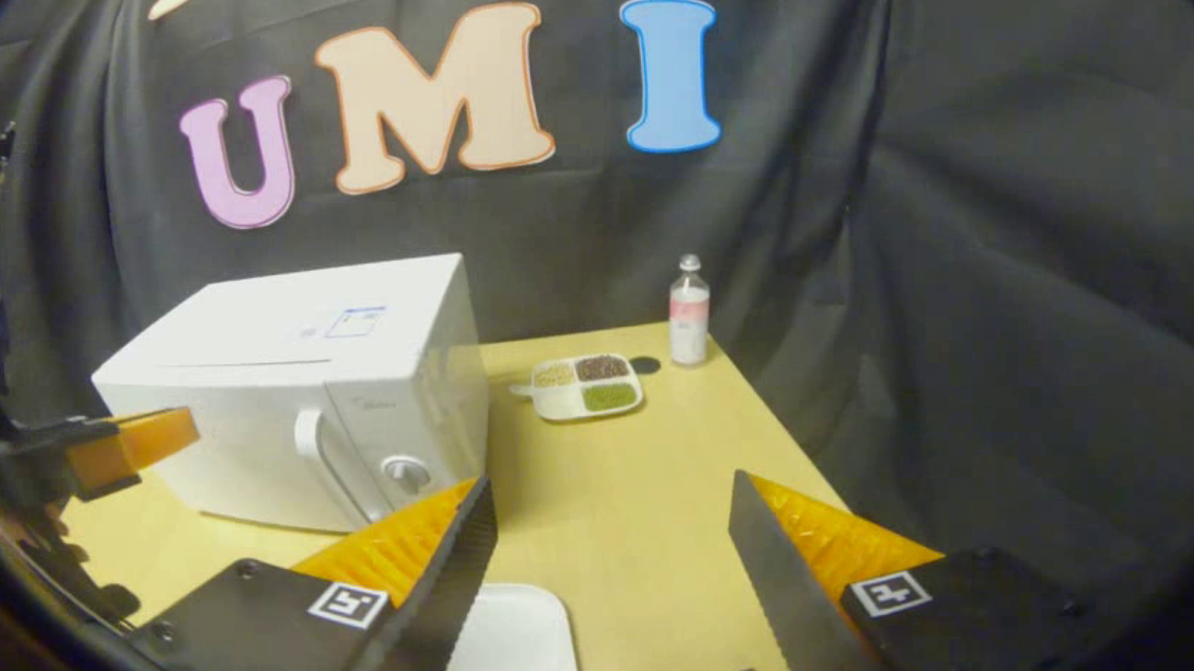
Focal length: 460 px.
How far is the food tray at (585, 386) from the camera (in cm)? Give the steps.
Actual size ≈ 16.0 cm
Opposite edges: (530, 395), (640, 380)
Apparent size = sqrt((640 - 530)^2 + (395 - 380)^2) = 111 px
Depth = focal length * actual size / apparent size = 460 * 16.0 / 111 = 66.3 cm
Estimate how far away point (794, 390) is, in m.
0.919
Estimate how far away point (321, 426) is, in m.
0.311
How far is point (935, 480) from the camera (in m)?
0.641
